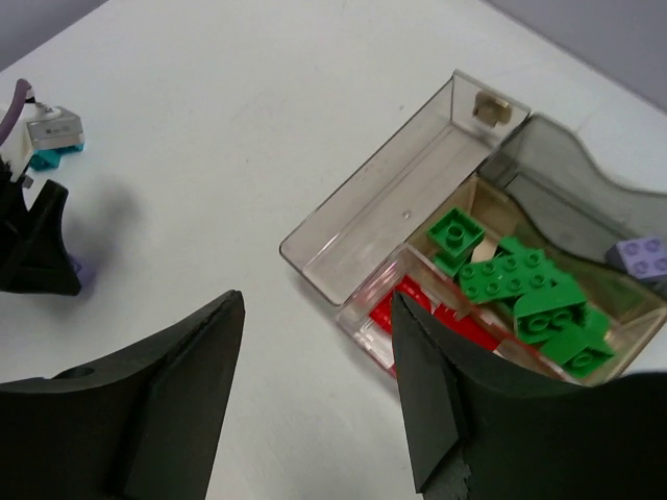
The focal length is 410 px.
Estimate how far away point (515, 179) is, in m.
0.379
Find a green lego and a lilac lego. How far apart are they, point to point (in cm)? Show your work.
Green lego: pixel (454, 233), depth ~ 32.4 cm
Lilac lego: pixel (640, 257), depth ~ 30.9 cm
Offset in the image plane ~ 14.0 cm
Depth offset = 32.4 - 30.9 = 1.5 cm
Distance = sqrt(offset in the image plane**2 + depth offset**2) = sqrt(14.0**2 + 1.5**2) = 14.1 cm
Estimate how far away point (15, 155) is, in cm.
32.9
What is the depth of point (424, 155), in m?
0.412
